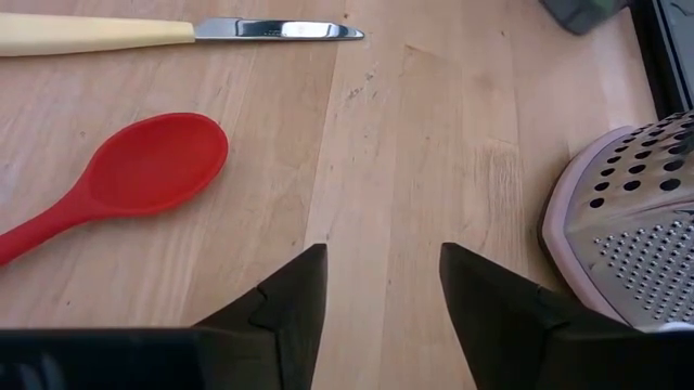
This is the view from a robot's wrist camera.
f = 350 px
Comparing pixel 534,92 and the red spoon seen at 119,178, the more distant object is pixel 534,92.
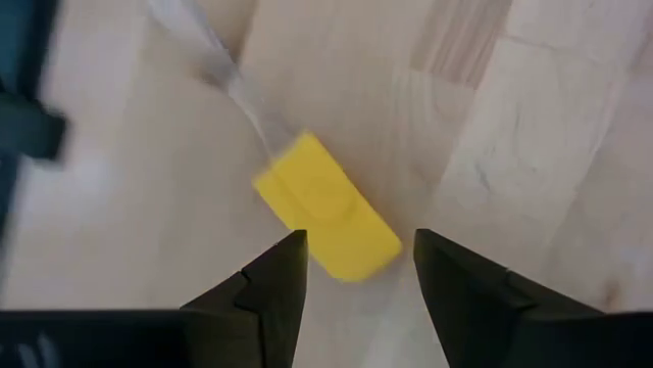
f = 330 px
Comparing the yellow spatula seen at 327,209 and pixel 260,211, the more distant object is pixel 260,211.
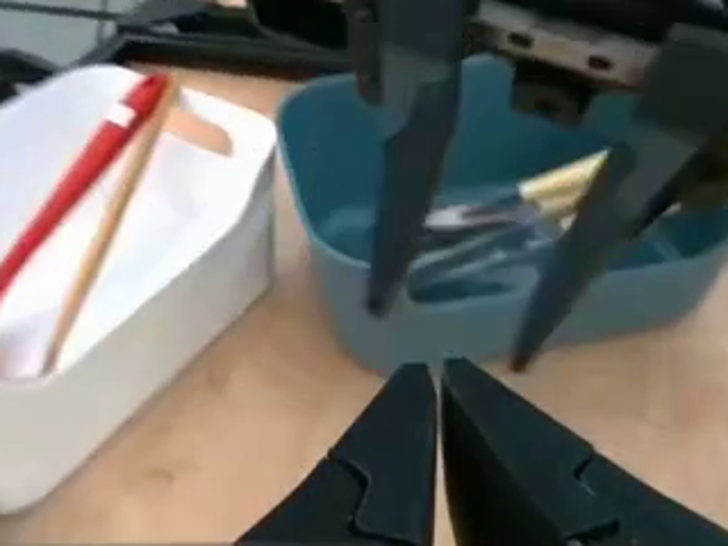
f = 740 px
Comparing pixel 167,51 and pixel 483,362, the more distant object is pixel 167,51.
